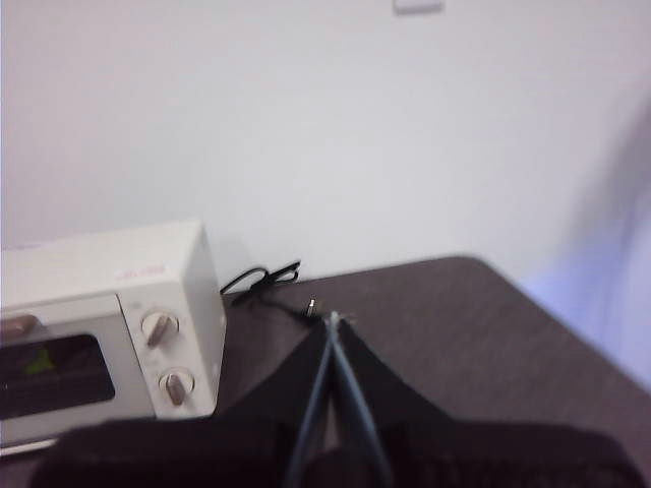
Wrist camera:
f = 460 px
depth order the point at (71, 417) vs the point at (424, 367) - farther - The point at (424, 367)
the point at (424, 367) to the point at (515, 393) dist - 5 inches
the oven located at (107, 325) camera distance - 19 inches
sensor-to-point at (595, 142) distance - 35 inches
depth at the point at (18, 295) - 18 inches
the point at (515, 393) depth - 22 inches
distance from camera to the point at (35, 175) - 29 inches
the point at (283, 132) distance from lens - 31 inches
